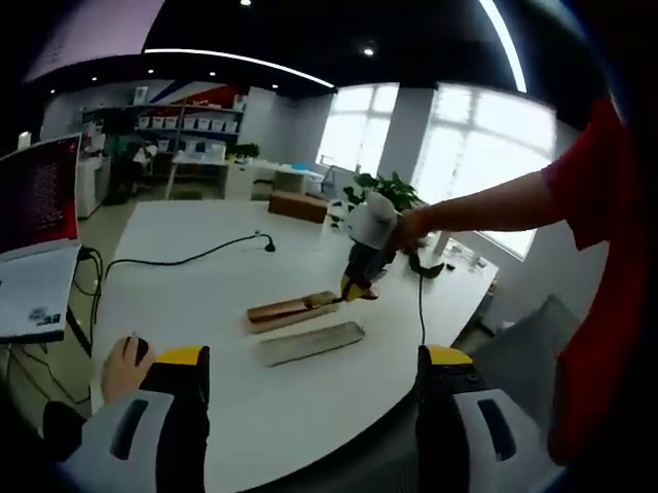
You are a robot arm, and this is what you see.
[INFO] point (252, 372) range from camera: 32 cm
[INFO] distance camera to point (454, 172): 217 cm
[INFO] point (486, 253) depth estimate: 184 cm
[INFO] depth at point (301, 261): 72 cm
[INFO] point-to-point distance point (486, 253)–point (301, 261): 216 cm
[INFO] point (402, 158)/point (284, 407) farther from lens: point (402, 158)
